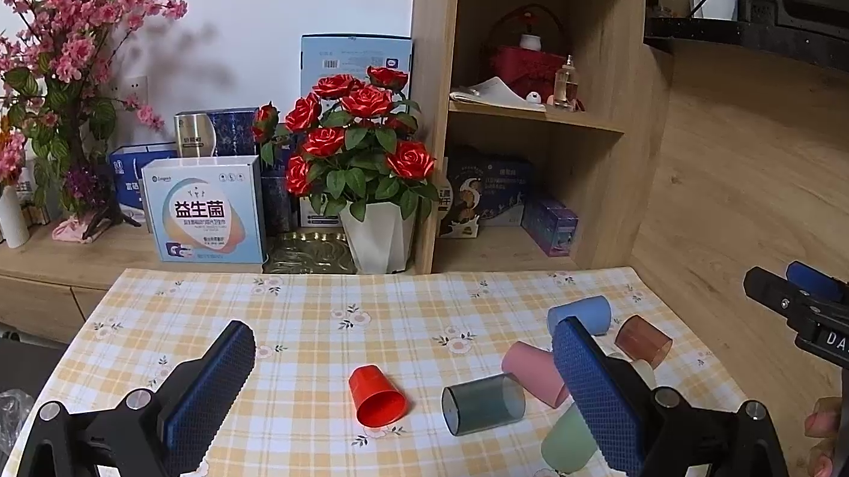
width of the white flower pot at (379, 242)? Measure in metres. Just the number.
Answer: 0.134
The red cup at (379, 402) from the box at (205, 207), distance? Measure in metres. Just the number.
Answer: 0.559
What's the distance from my viewpoint to the white flower pot at (379, 242)? Measure in metres. Just the number.
Answer: 0.741
What distance is the red cup at (379, 402) from the camera at? Measure in metres. Just the number.
Answer: 0.447
